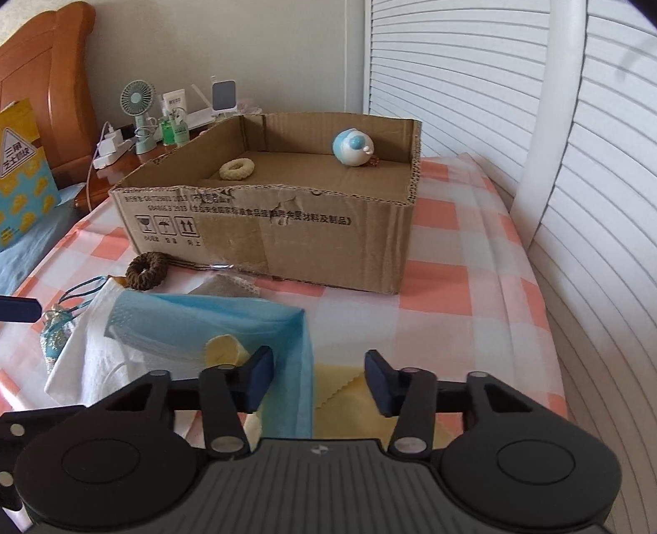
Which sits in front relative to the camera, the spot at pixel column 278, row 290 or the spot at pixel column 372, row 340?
the spot at pixel column 372, row 340
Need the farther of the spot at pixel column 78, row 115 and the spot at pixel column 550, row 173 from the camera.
the spot at pixel column 78, row 115
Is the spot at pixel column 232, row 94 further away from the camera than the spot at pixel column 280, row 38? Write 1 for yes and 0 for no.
0
